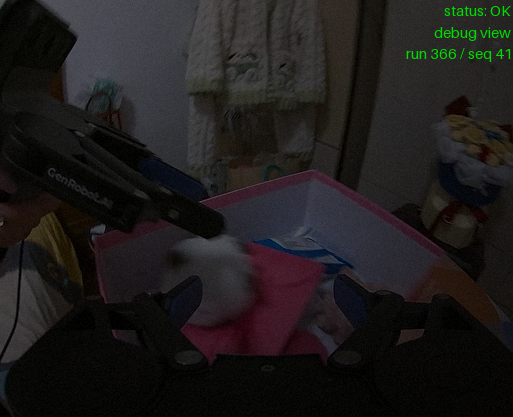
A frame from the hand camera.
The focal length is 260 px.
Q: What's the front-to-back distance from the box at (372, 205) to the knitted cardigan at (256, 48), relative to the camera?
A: 0.53 meters.
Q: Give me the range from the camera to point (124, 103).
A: 1.21 meters.
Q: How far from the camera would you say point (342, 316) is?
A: 0.24 meters.
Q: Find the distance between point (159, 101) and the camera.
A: 1.33 meters.
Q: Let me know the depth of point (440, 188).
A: 0.61 meters.
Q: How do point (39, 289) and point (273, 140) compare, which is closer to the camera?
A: Point (39, 289).
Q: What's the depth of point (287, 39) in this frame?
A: 0.88 meters.
